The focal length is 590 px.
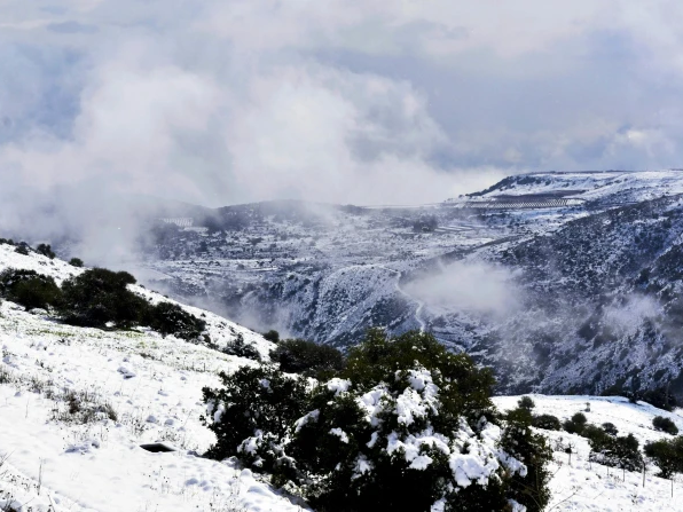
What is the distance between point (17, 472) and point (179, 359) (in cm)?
2000

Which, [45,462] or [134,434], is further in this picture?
[134,434]

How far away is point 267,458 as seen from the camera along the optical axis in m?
13.8

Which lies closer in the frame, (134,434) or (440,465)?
(440,465)

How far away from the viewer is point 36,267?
5584 cm

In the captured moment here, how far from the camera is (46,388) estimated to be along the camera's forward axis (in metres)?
16.9

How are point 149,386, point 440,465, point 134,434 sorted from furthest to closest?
point 149,386, point 134,434, point 440,465

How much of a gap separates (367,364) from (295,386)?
2838 millimetres

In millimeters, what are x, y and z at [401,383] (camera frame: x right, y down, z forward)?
(1287, 2708, 12593)

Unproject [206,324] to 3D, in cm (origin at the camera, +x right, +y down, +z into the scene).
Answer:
(-1157, 595, 5191)

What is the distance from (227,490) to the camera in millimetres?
11623

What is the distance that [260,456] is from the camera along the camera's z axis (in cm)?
1387

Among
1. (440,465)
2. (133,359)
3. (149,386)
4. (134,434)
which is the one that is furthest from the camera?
(133,359)

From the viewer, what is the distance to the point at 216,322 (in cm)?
5652

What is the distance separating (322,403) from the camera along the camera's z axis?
13.1 metres

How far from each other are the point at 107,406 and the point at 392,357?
8116 millimetres

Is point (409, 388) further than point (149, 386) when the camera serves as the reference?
No

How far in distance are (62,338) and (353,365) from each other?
752 inches

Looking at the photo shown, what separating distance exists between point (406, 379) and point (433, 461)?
1.95 m

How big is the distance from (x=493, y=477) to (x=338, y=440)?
3.10 metres

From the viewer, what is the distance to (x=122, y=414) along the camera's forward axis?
54.9 feet

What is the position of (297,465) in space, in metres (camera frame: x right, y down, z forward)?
(-1.01, 4.86, 13.83)

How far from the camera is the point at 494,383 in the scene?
14.6 m
